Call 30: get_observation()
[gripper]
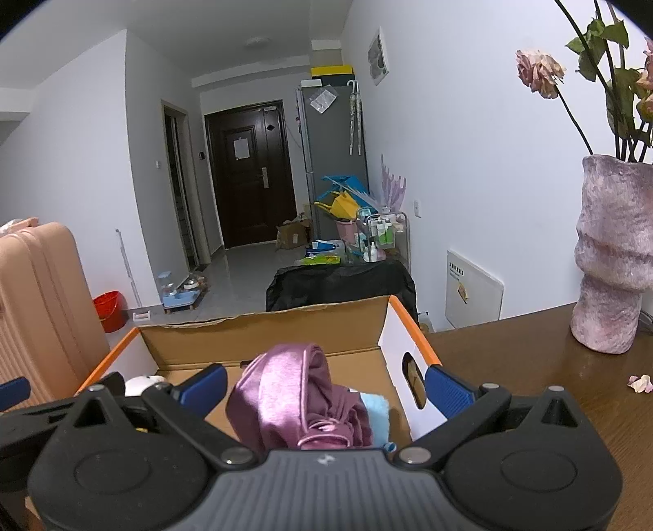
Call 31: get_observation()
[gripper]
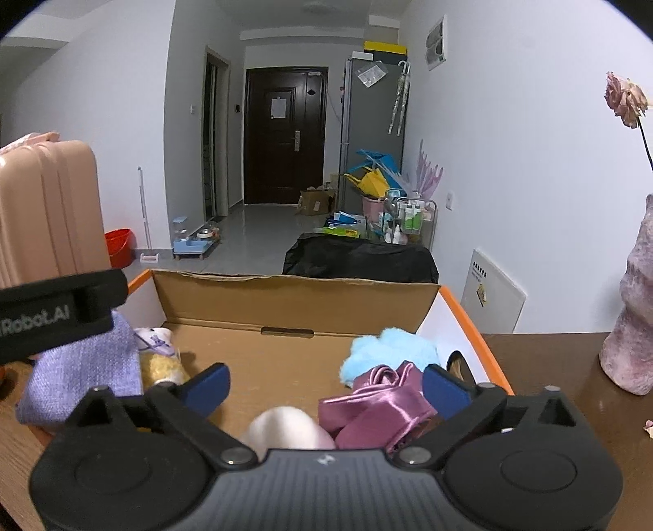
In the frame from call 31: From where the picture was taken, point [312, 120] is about 3.82 metres away.
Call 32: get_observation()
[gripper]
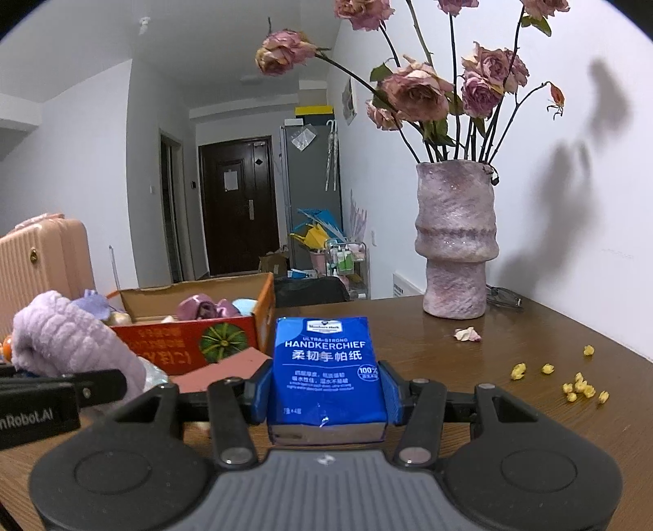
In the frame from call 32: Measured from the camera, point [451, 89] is 0.24 metres away.
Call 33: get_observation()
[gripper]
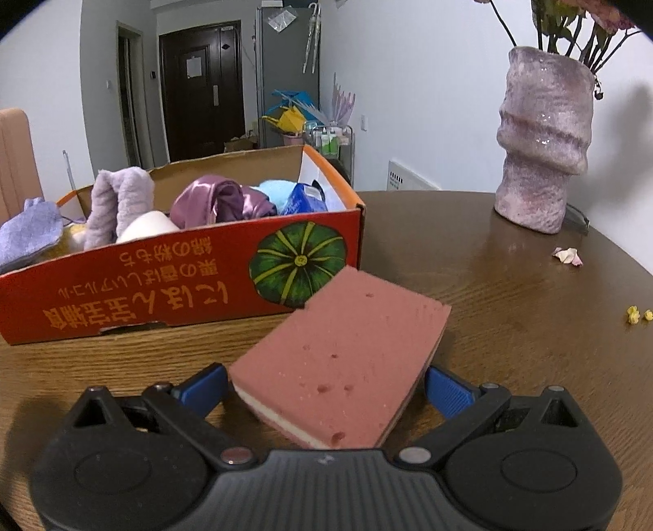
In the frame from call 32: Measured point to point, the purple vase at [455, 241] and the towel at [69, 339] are 0.44 metres apart.
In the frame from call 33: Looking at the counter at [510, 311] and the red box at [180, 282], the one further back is the counter.
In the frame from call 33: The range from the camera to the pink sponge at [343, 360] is 0.12 metres.
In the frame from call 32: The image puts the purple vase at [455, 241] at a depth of 0.40 metres.
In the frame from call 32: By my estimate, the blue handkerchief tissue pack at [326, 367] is 0.13 metres from the camera.
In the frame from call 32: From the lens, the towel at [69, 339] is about 0.12 metres away.
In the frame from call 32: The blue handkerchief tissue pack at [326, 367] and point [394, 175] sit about 1.35 metres from each other.
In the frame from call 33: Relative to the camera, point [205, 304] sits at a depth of 0.18 metres.
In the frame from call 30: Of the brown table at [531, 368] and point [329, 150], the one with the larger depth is point [329, 150].
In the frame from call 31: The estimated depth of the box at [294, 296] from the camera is 0.31 metres.
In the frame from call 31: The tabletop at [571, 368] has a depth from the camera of 0.28 metres.
